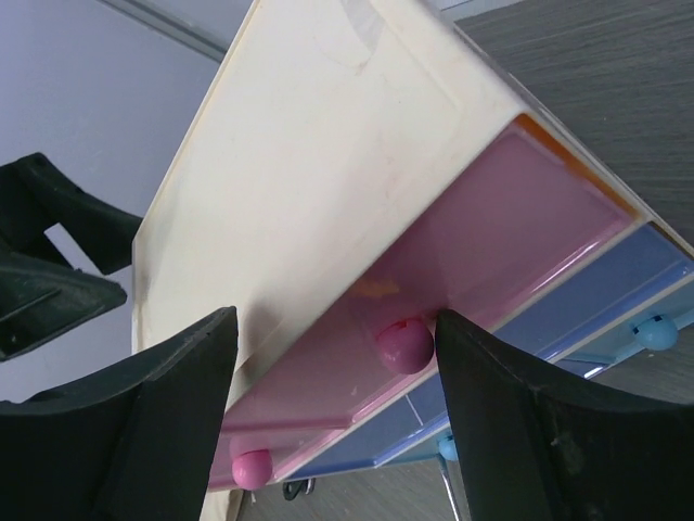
Operator: What's nearer the camera in this picture, the surface at (306, 343) or the surface at (392, 394)?
[a] the surface at (392, 394) [b] the surface at (306, 343)
Robot: b
Operator: What's the depth of the surface at (248, 269) in this frame?
[a] 34.7 cm [b] 16.3 cm
Robot: b
Operator: For this image, determine the depth of the surface at (281, 97).
[a] 30.2 cm [b] 17.3 cm
Robot: b
Operator: Depth reading at the surface at (233, 465)?
[a] 19.2 cm [b] 9.0 cm [c] 86.9 cm [d] 40.9 cm
Robot: a
Operator: If you stretched a string from the surface at (306, 343) straight to the surface at (281, 97), how long would it be?
[a] 10.2 cm [b] 6.9 cm [c] 4.7 cm
Robot: a
Operator: Guess how far the surface at (246, 227) is from the lens.
[a] 2.9 cm [b] 9.5 cm [c] 17.2 cm [d] 5.2 cm
Robot: c
Operator: Camera-to-surface at (256, 156) range?
[a] 10.2 cm [b] 5.8 cm [c] 17.9 cm [d] 3.3 cm
Robot: c
Operator: What is the distance between the surface at (248, 269) and the surface at (233, 465), measured point to point?
[a] 9.5 cm [b] 42.7 cm [c] 25.8 cm [d] 15.6 cm
Robot: a
